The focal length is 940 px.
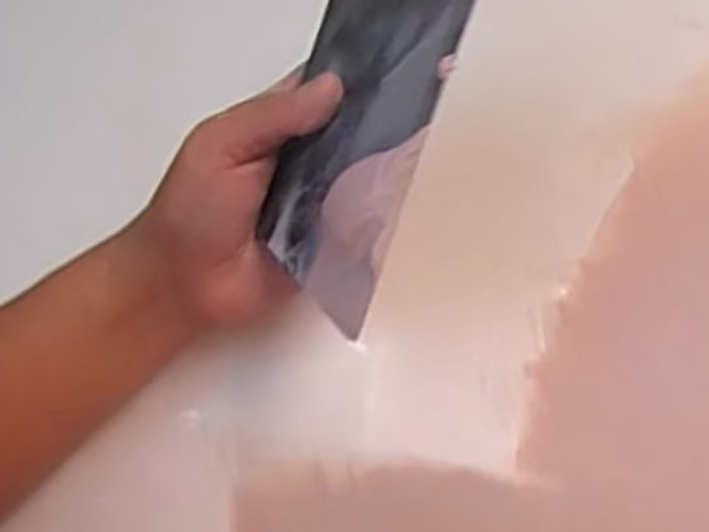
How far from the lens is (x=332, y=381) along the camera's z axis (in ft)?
1.47

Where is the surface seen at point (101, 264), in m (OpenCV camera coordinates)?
(-0.110, -0.001, 0.420)

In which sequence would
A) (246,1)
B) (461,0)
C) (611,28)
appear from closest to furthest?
(461,0), (611,28), (246,1)

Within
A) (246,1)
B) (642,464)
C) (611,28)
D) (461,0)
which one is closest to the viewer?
(461,0)

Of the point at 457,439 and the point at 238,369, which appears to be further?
the point at 238,369

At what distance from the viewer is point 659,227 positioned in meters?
0.42

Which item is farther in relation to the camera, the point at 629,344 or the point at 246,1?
the point at 246,1

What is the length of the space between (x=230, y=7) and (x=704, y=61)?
0.72 meters

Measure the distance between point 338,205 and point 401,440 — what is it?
137 mm

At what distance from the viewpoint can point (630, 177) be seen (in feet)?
1.41

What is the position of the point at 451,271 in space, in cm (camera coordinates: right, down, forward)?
(4.5, 0.2, 43.5)

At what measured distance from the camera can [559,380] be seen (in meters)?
0.42

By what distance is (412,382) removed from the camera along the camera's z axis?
1.420 feet

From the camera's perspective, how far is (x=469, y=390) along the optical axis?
0.42m

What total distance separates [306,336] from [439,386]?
6.9 cm

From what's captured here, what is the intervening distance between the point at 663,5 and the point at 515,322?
0.17 m

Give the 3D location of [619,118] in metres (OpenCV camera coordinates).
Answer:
(0.126, -0.070, 0.435)

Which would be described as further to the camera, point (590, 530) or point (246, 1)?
point (246, 1)

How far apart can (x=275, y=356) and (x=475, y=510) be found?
119 millimetres

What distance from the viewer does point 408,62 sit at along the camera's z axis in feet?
1.09

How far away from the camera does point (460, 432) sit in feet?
1.39

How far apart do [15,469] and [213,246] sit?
17.3 cm

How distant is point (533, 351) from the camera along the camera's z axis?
0.42 metres
